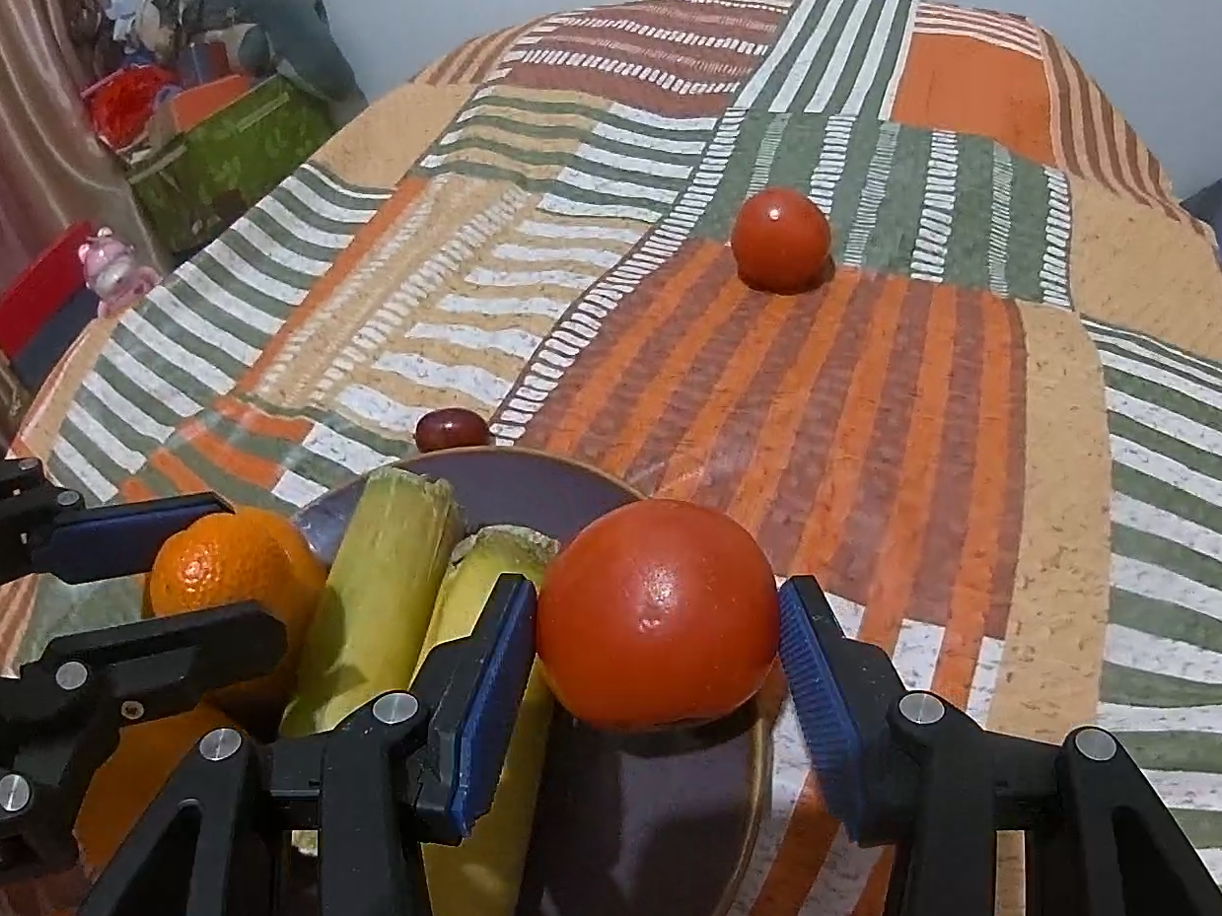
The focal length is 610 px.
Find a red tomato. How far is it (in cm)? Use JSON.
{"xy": [659, 611], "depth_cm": 10.5}
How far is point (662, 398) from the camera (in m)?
0.222
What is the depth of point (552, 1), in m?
1.034
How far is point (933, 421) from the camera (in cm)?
19.5
